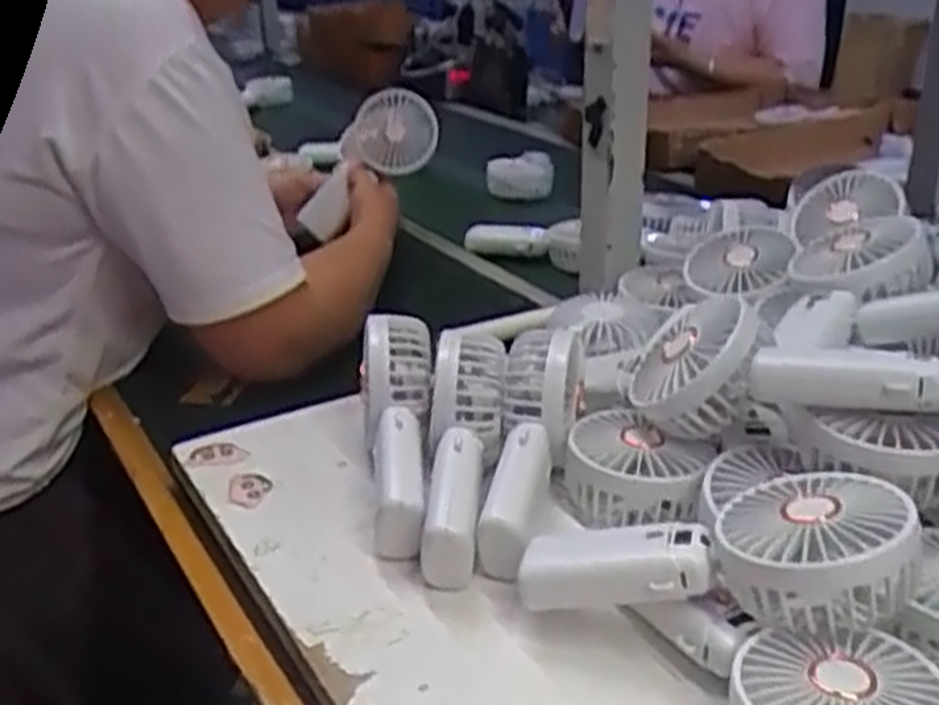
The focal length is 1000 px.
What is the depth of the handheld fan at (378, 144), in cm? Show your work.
Edge pixels: (405, 87), (301, 248)
Physical size ≈ 20.2 cm
Apparent size = √((405 - 301)² + (248 - 87)²) = 192 px
Depth = focal length × physical size / apparent size = 1000 × 20.2 / 192 = 105.2 cm
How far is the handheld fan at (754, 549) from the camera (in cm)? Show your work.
Edge pixels: (523, 554), (919, 551)
Physical size ≈ 18.8 cm
Apparent size = √((919 - 523)² + (554 - 551)²) = 396 px
Depth = focal length × physical size / apparent size = 1000 × 18.8 / 396 = 47.5 cm
